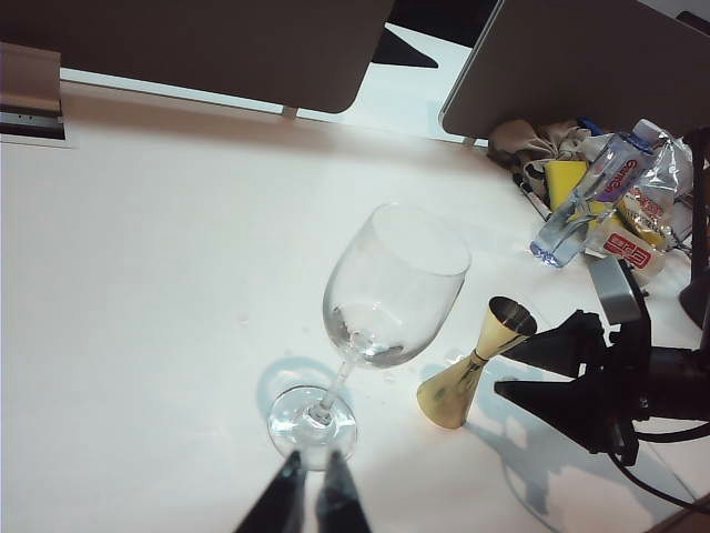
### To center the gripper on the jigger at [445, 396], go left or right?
right

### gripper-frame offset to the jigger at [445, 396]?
right 0.079 m, down 0.241 m, forward 0.275 m

